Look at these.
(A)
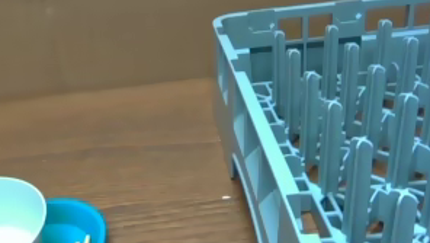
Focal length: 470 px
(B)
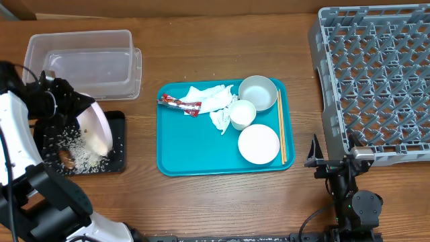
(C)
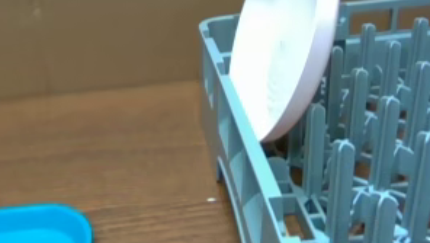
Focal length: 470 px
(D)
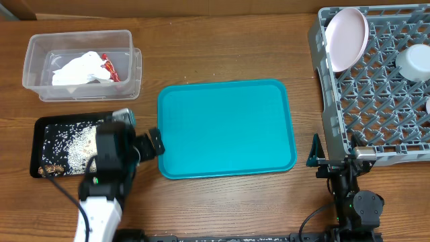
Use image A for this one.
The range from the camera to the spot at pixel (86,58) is 60.4 centimeters.
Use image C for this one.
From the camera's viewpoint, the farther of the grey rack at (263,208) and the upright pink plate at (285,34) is the upright pink plate.
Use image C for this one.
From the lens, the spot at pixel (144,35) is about 59.7 centimeters away.
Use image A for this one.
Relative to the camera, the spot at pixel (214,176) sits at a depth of 43.7 centimeters.
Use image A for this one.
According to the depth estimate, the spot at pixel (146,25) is 59.3 centimeters from the camera.
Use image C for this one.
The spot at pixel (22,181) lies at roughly 44.1 centimeters from the camera.
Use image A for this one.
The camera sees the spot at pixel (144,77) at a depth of 62.7 centimeters.
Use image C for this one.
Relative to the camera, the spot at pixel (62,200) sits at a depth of 41.3 centimeters.
